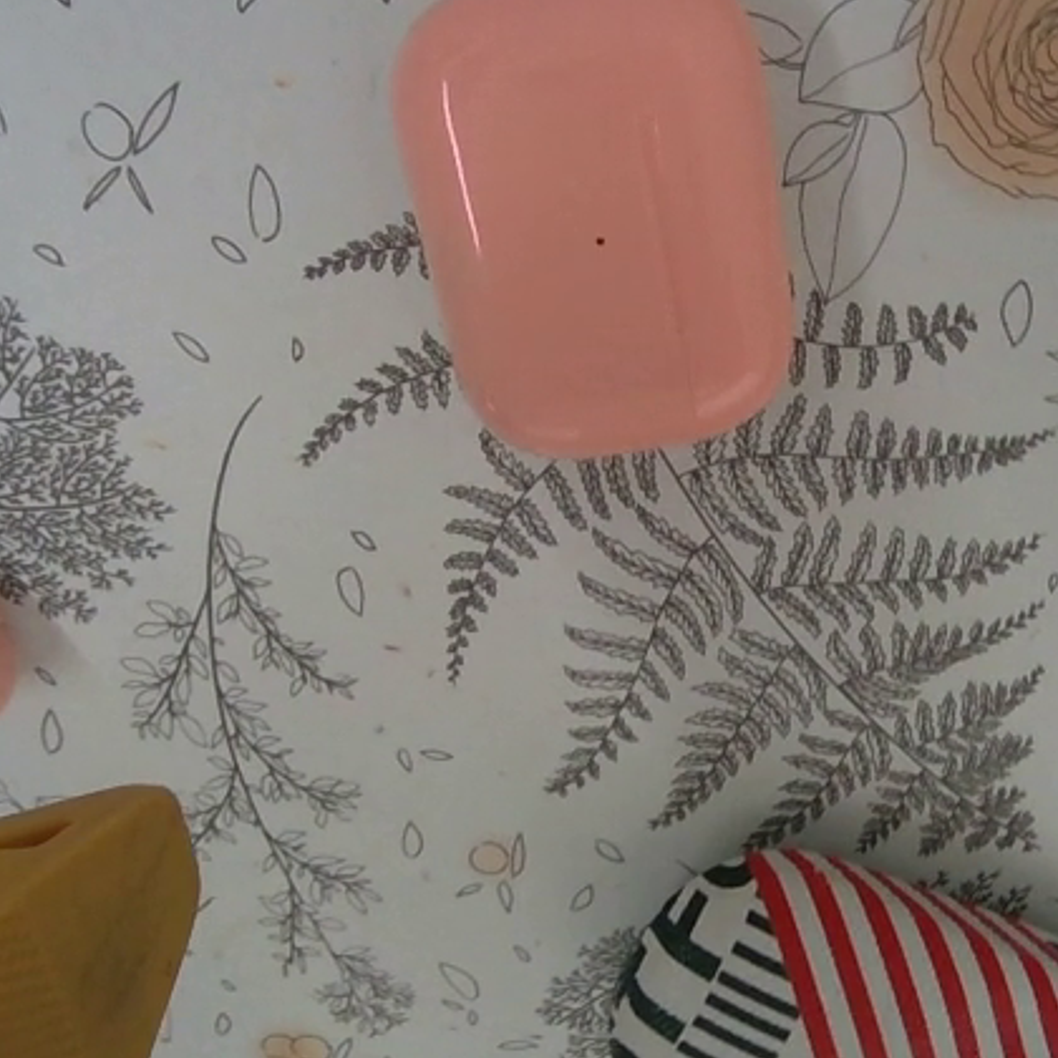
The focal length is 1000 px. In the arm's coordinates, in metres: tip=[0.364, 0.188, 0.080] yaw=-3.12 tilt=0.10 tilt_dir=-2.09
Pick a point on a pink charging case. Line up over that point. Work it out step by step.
Pink charging case: at (580, 107)
Going straight down, the gripper lands at: (640, 536)
Offset right in the image ≈ -0.007 m
Offset up in the image ≈ 0.063 m
Image right, in the arm's axes = (cos(yaw), sin(yaw)) = (cos(-3.12), sin(-3.12)) = (-1.000, -0.022)
Image up, in the arm's axes = (-sin(yaw), cos(yaw)) = (0.022, -1.000)
Move = offset right × image right + offset up × image up = -0.007 × (-1.000, -0.022) + 0.063 × (0.022, -1.000) = (0.008, -0.063) m
Target = tip + move = (0.364, 0.188) + (0.008, -0.063) = (0.372, 0.125) m
Length of the move = √(0.008² + (-0.063)²) = 0.064 m
Lined up before the move (within 0.02 m)? 0.064 ≥ 0.02, so no
